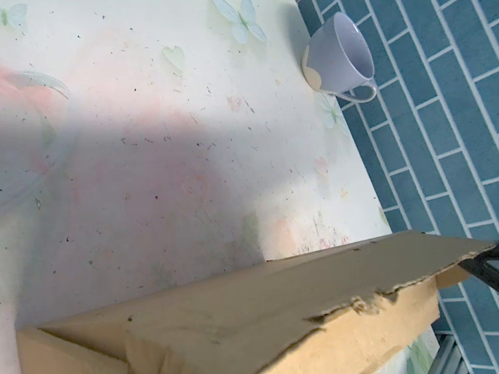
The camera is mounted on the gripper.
Point (307, 56) and point (460, 293): which of them is farther from the lens? Answer in a sentence.
Point (460, 293) is deeper.

depth of the lilac cup at (340, 56) relative to point (82, 292), how much more
(in inches) Roughly is fine. Answer in a sentence.
The lilac cup at (340, 56) is 14 inches farther back.

Which object lies further away from the lens, point (254, 128) or point (376, 21)? Answer in a sentence.
That would be point (376, 21).

